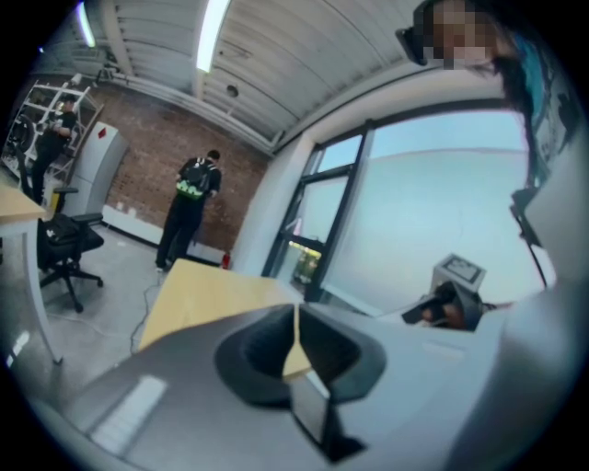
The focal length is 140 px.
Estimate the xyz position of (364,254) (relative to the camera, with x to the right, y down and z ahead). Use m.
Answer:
(0.532, 0.147, 1.001)

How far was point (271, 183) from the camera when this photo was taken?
7.116ft

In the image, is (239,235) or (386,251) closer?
(386,251)

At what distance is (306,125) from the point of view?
1810mm

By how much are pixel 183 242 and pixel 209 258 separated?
924 mm

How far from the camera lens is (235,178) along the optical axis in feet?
8.248

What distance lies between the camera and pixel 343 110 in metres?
1.259

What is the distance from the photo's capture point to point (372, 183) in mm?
1132

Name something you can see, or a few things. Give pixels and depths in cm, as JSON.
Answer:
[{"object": "person", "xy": [189, 207], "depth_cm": 148.2}]

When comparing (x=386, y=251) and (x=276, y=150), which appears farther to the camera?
(x=276, y=150)

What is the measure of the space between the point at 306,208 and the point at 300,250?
0.565 metres

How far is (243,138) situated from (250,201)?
1.330m

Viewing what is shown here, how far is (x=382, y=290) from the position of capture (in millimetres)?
813

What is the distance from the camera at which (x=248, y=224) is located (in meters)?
2.320

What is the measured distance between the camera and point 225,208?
8.229ft

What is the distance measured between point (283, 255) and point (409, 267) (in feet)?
4.994

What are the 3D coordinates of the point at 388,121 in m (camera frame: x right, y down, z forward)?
(1.024, -1.255, 1.101)

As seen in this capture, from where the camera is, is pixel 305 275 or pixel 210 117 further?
pixel 210 117
